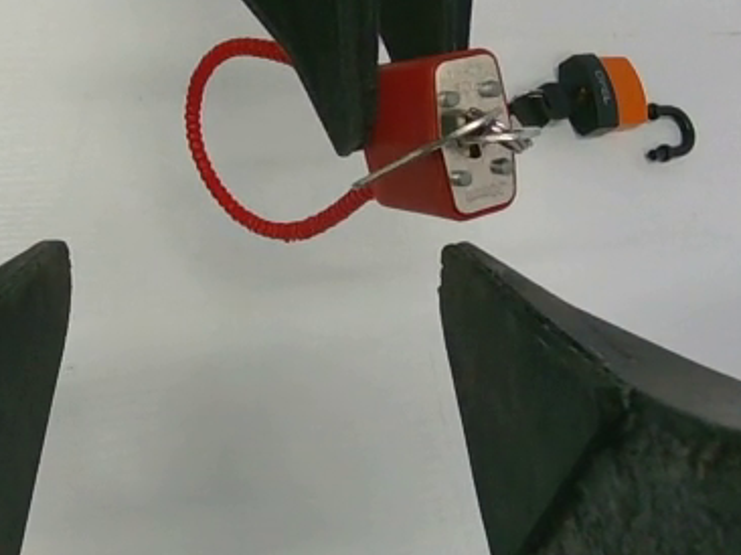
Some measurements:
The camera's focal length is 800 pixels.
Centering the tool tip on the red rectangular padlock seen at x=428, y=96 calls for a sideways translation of 0.034 meters to the right.
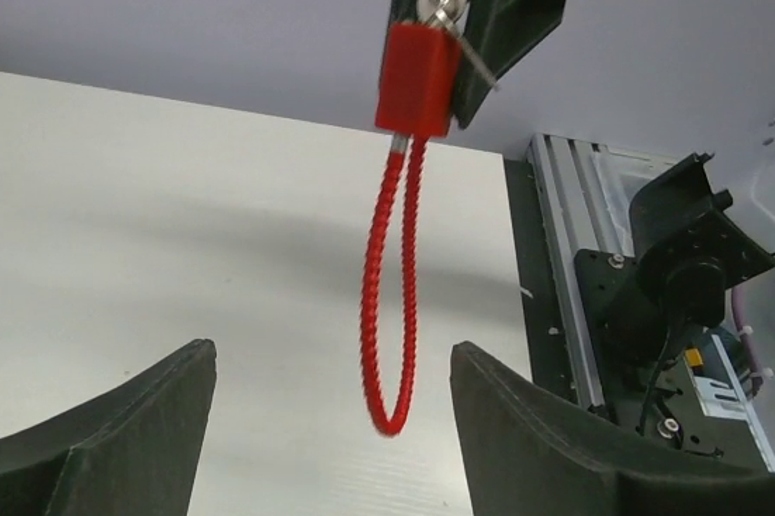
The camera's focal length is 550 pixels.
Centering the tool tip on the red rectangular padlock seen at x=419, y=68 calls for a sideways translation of 0.026 meters to the right.
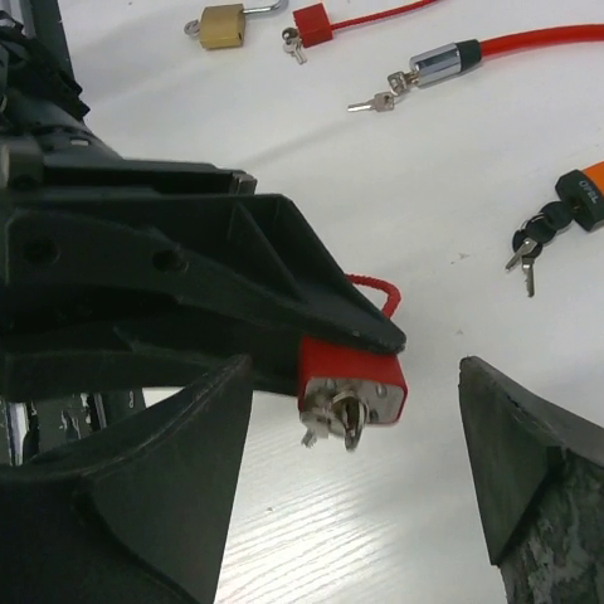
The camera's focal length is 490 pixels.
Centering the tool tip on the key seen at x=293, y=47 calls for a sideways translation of 0.063 meters to the left.
